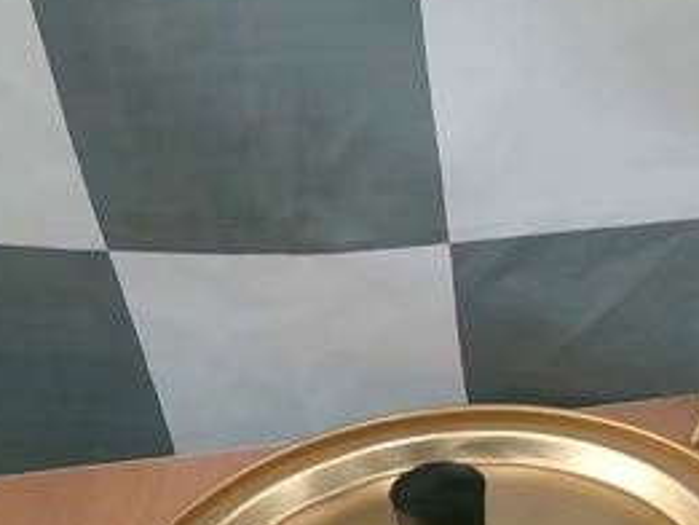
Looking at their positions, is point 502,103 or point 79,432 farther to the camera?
point 79,432

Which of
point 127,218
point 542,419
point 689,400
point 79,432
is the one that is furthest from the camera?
point 79,432

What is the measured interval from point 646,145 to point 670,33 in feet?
0.155

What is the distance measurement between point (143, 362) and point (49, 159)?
0.105m

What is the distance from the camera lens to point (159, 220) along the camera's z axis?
1.558 ft

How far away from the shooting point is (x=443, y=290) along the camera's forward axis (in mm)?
455

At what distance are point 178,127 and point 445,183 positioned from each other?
0.115 metres

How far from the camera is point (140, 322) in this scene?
504 mm

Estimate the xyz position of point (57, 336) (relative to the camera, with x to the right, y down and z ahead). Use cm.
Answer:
(-14.0, 3.7, 52.4)

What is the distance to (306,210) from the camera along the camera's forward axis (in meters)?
0.454

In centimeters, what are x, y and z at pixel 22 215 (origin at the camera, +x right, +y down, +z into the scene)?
(-14.6, -1.9, 49.5)

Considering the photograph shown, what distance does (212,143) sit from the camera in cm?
45.7

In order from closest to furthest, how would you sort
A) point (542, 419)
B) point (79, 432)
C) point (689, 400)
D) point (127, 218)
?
point (542, 419)
point (689, 400)
point (127, 218)
point (79, 432)

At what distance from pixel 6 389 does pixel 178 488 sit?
5.96 inches

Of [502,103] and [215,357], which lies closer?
[502,103]

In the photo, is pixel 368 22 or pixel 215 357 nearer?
pixel 368 22

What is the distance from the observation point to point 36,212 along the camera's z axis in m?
0.492

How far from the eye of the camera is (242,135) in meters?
0.454

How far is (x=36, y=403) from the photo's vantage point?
21.60 inches

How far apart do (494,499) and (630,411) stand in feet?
0.609

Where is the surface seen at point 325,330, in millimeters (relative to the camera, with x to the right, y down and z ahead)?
(-10, 32, 474)

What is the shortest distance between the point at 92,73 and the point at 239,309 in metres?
0.116

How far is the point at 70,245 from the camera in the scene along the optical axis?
496mm
